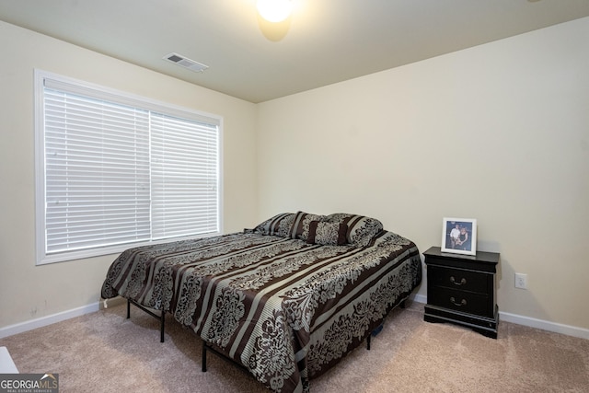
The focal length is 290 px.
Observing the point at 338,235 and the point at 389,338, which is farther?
the point at 338,235

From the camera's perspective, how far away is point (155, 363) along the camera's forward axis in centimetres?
194

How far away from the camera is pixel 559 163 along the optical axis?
2.30 meters

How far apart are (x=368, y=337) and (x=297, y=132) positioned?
271 cm

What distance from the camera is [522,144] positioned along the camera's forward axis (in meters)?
2.43

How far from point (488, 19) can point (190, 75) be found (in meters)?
2.88

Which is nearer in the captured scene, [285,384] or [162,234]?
[285,384]

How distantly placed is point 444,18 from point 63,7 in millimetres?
2813

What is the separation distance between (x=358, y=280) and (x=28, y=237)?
2.71m

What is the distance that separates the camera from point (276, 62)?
9.57ft

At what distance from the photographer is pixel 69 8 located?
2.07m

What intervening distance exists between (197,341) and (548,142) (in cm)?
324

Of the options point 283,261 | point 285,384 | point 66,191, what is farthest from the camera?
point 66,191

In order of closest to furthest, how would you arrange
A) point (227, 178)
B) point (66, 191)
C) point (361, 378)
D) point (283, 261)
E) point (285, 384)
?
point (285, 384)
point (361, 378)
point (283, 261)
point (66, 191)
point (227, 178)

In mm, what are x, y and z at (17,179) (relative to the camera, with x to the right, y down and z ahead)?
(-2264, -143, 2334)

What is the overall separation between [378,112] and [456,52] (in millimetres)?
881

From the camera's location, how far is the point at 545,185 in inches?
92.4

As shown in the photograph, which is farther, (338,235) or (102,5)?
(338,235)

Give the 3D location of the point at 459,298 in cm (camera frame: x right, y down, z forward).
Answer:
(140, 86, 241)

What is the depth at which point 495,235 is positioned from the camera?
2564 millimetres

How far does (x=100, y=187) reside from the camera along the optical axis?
9.24 feet

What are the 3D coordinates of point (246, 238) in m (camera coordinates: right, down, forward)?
(-0.52, 0.46, 3.09)

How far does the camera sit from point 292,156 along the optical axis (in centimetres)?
402
